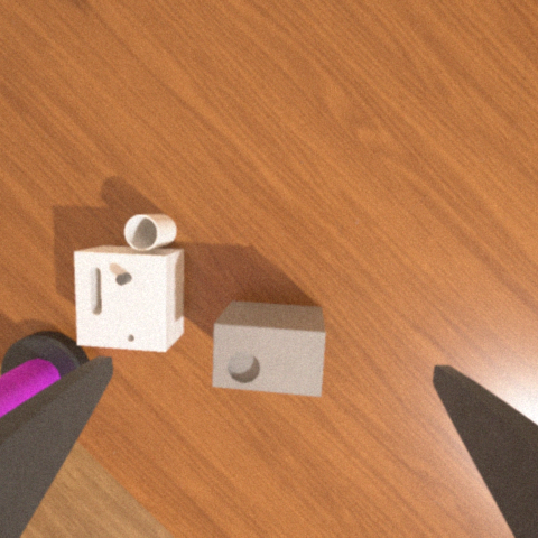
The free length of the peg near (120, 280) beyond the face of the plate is 0.4 inches.
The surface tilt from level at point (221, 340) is 0 deg.
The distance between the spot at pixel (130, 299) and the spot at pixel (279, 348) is 5.3 inches.
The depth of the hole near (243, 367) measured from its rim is 0.3 inches.
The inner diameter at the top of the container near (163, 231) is 1.1 inches.
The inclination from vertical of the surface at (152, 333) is 90 deg.
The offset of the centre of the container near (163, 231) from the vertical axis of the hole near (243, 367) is 5.4 inches.
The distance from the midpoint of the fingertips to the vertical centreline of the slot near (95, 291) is 6.7 inches.
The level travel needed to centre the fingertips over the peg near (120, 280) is 5.6 inches.
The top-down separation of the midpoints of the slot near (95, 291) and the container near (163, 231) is 2.6 inches.
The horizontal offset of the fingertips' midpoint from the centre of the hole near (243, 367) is 3.3 inches.
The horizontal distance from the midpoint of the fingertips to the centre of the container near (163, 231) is 5.2 inches.
